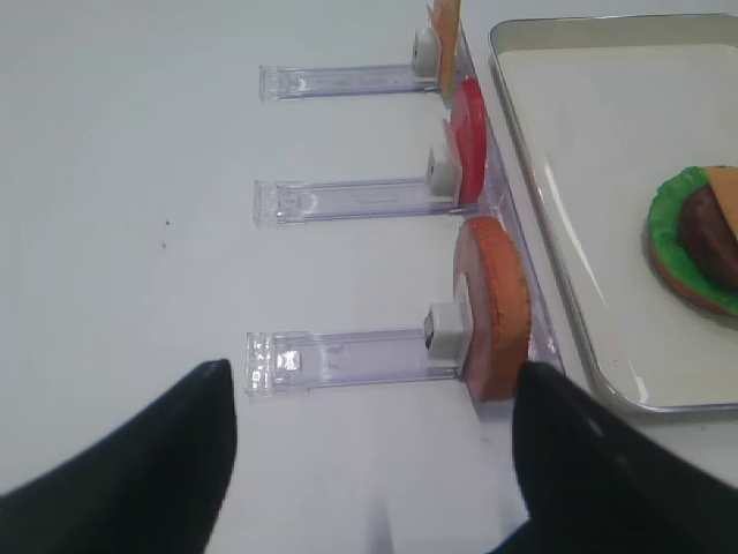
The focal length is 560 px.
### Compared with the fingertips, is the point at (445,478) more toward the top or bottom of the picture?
The point at (445,478) is closer to the bottom edge than the fingertips.

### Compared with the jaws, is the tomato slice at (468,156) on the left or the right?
Looks like right.

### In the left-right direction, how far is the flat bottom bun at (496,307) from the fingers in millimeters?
57 millimetres right, roughly.

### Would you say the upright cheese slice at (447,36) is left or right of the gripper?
Looks like right.

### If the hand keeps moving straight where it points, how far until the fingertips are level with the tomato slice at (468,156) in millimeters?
Approximately 267 millimetres.

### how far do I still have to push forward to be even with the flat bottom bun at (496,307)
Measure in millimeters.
Around 124 millimetres forward.

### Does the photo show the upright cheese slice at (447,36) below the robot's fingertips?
No.

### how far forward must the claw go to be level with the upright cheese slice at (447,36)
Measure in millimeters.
The upright cheese slice at (447,36): 371 millimetres.

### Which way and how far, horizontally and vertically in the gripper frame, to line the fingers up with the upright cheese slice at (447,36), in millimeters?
Go 64 millimetres right and 64 millimetres up.

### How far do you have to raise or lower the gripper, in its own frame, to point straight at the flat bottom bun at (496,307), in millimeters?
Move the gripper 46 millimetres down.

